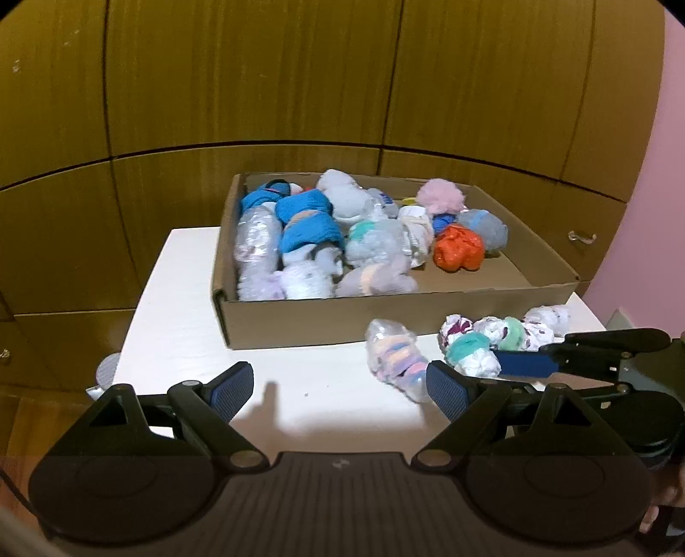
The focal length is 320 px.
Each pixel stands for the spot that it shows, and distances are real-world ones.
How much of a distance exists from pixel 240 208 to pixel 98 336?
14.57 inches

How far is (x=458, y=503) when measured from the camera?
0.041m

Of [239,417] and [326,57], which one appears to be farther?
[326,57]

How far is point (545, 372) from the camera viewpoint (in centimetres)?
16.6

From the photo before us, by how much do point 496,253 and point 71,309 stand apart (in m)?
0.615

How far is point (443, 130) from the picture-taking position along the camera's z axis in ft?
1.125

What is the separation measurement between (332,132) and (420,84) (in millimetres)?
119

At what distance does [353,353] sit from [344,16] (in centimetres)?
32.4

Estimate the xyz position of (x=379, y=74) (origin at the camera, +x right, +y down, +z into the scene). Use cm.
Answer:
(4.1, -23.4, 28.7)

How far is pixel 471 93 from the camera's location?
1.029ft

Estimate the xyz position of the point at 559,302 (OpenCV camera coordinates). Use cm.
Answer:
(20.1, 1.1, 24.4)

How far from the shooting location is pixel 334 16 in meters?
0.236

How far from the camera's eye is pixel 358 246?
0.255m

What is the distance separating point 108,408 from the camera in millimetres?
69

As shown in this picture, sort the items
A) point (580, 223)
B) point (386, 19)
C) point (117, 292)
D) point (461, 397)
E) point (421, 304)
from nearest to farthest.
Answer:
point (461, 397)
point (421, 304)
point (386, 19)
point (117, 292)
point (580, 223)

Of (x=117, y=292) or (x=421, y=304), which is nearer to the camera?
(x=421, y=304)

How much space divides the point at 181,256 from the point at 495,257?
0.331 meters

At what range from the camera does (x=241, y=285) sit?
0.624 feet

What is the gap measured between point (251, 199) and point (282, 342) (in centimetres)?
15.6

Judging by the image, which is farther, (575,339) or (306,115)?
(306,115)

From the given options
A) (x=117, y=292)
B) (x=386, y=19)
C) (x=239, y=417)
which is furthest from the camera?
(x=117, y=292)

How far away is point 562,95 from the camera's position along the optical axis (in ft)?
1.040

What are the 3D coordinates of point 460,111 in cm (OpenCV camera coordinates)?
(14.7, -22.0, 32.8)
